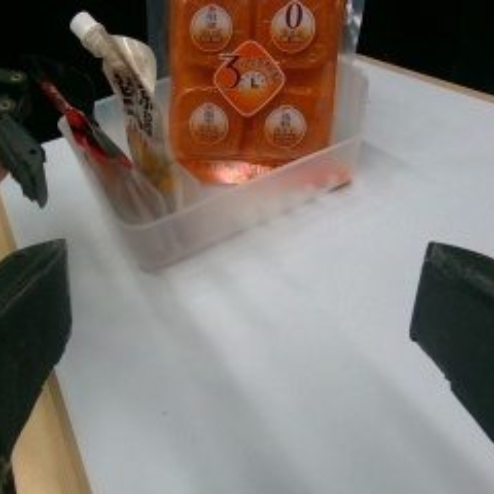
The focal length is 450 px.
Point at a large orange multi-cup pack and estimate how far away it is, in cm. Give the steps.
Location: (254, 46)
Opposite edges: (171, 91), (334, 91)
Span in the image = 334 - 171 = 163 px
Actual span ≈ 14.3 cm
Depth = focal length * actual span / span in the image = 450 * 14.3 / 163 = 39.5 cm
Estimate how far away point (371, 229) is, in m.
0.351
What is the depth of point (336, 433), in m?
0.235
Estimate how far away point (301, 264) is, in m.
0.334
